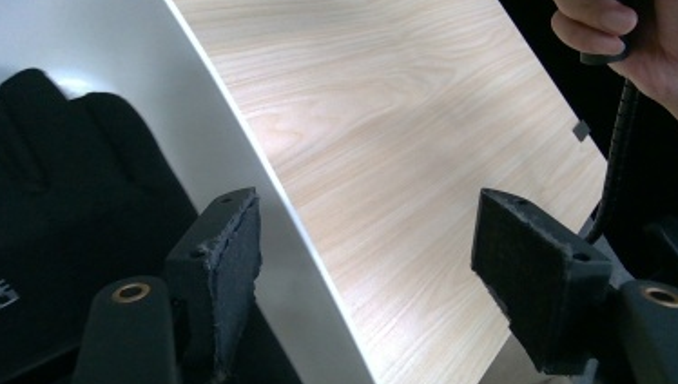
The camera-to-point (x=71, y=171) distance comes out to 126 mm.
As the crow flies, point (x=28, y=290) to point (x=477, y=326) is 308 mm.
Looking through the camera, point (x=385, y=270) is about 297 mm away.
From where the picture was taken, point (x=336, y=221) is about 290 mm away.
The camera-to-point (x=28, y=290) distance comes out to 111 mm.
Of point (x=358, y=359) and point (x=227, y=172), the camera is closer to point (x=358, y=359).
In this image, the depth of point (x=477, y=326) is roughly 325 mm.
